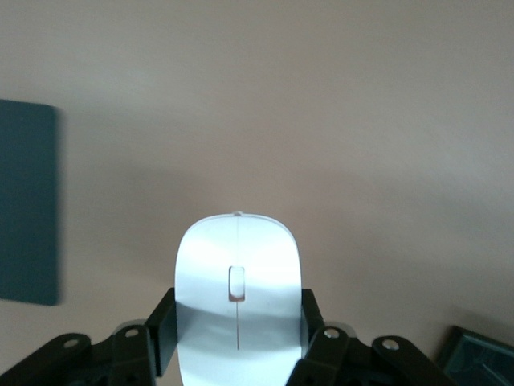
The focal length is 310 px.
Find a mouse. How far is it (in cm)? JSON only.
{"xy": [238, 275], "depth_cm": 13.5}
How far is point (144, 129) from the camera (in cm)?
29.2
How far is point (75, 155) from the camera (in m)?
0.300
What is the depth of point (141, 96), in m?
0.286
